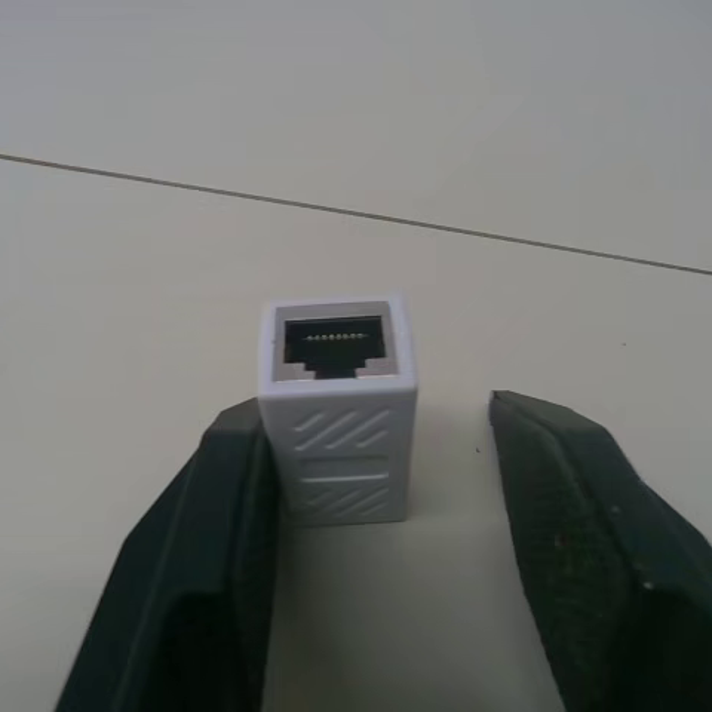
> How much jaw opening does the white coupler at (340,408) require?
2.0 cm
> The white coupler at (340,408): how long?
3.5 cm
